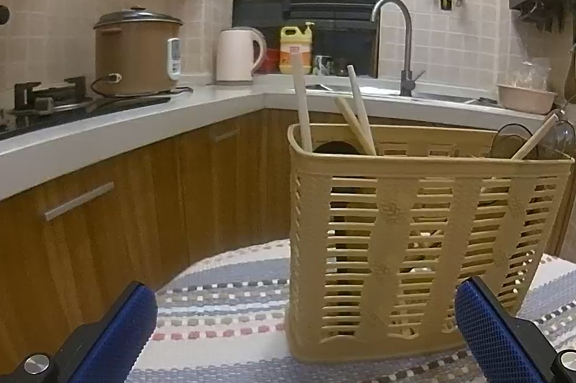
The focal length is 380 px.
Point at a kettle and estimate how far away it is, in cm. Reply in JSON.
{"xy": [237, 58], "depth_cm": 147.0}
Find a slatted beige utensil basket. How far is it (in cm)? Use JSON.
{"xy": [386, 234], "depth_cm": 20.4}
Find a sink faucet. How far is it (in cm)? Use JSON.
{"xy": [406, 72], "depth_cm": 139.8}
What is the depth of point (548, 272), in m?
0.336
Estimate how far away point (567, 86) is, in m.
0.917
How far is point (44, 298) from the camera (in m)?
0.393
